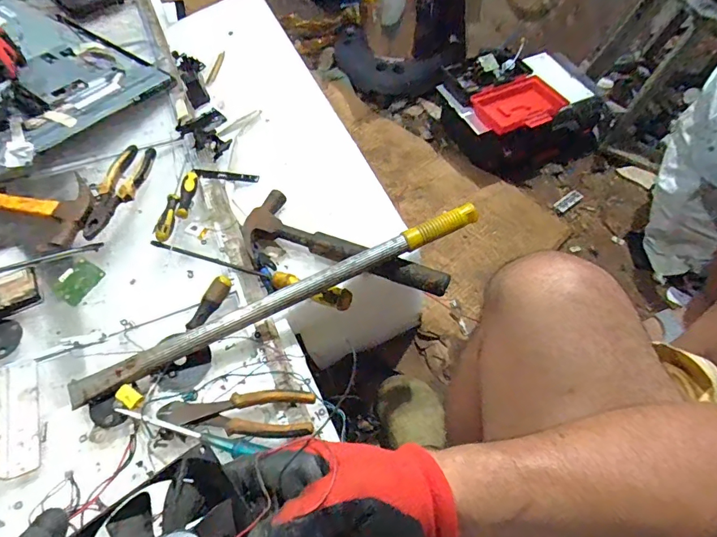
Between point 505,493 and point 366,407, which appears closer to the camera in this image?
point 505,493

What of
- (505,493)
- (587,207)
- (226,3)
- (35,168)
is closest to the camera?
(505,493)

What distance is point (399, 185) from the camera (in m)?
1.12

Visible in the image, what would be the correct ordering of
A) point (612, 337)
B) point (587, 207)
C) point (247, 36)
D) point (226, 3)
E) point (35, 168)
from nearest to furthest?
point (612, 337)
point (35, 168)
point (247, 36)
point (226, 3)
point (587, 207)

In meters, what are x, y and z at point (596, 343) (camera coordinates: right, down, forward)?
(0.191, 0.060, 0.354)

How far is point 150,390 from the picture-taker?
49.4 cm

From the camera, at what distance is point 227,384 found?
0.51 meters

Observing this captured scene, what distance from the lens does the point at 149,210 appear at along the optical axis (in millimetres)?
657

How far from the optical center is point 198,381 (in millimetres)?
510

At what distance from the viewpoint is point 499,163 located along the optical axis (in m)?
1.10

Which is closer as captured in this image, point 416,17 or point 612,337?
point 612,337

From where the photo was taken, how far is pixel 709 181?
2.702 feet

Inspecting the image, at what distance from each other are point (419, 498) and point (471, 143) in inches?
40.96

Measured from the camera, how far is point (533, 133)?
1038 mm

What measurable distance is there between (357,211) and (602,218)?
765 mm

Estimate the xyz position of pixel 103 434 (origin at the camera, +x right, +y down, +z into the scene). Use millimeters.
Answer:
(-286, 186, 474)

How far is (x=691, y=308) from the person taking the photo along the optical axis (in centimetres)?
85.4

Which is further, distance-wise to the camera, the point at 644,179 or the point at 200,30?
the point at 644,179

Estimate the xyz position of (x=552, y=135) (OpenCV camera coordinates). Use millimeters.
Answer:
(484, -333, 1094)

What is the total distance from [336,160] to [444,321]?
15.22 inches

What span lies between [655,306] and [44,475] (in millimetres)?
1121

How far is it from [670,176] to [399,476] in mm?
961

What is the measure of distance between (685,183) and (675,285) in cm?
24.9
